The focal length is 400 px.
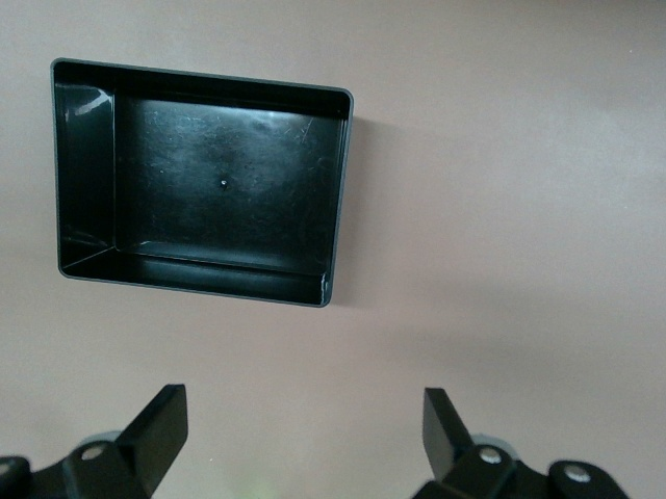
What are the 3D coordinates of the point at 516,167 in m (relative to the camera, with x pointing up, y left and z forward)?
(0.110, -0.239, 0.528)

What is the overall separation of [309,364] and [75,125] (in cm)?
44.0

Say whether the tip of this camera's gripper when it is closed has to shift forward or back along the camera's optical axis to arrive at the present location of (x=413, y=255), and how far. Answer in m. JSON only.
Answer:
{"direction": "forward", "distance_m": 0.393}

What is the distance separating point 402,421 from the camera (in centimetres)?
61.1

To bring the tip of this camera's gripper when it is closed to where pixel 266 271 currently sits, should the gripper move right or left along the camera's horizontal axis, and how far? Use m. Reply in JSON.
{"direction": "left", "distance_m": 0.085}

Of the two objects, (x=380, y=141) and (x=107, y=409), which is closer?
(x=380, y=141)

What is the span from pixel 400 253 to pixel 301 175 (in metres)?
0.171

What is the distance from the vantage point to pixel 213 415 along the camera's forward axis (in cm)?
61.9

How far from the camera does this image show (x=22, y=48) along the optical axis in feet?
1.694

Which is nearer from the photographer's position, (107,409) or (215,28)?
(215,28)

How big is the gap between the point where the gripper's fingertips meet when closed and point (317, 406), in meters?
0.481

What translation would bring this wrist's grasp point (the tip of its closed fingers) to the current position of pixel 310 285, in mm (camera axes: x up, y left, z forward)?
(14, 23, 379)

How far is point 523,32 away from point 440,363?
0.453 meters

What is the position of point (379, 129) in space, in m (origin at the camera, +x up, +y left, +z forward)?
(0.159, -0.057, 0.524)

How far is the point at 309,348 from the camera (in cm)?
59.1

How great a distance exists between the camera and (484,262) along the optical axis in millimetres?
556

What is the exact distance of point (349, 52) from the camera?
0.505 metres

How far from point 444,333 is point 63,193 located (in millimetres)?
533

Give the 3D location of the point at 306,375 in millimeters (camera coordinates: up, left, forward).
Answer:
(-186, 44, 600)

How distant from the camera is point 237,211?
551mm

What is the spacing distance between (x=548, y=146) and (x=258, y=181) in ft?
1.262

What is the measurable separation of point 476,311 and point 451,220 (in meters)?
0.136

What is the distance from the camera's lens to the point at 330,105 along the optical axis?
49.1 centimetres

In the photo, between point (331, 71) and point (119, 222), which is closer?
point (331, 71)

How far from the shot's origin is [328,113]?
520 mm
